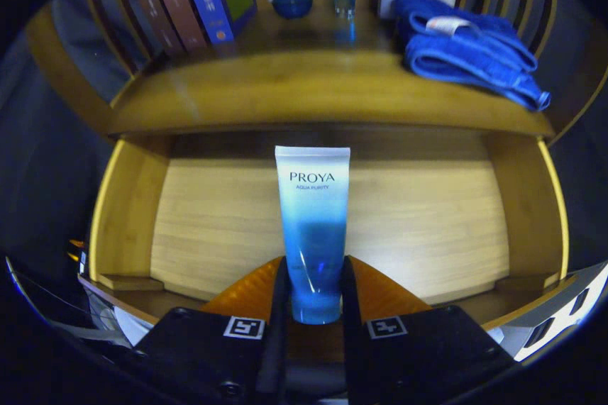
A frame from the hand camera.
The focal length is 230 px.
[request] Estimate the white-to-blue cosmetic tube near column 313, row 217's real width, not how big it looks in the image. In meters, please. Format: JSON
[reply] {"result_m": 0.036}
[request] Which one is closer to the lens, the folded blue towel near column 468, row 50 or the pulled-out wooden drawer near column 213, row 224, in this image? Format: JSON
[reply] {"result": "folded blue towel"}
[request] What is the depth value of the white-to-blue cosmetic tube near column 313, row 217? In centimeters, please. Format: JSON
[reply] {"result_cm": 12.8}
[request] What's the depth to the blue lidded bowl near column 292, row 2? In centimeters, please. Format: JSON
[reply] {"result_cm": 25.7}
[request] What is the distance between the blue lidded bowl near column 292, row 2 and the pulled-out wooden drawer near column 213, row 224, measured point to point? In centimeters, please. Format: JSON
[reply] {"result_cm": 38.2}
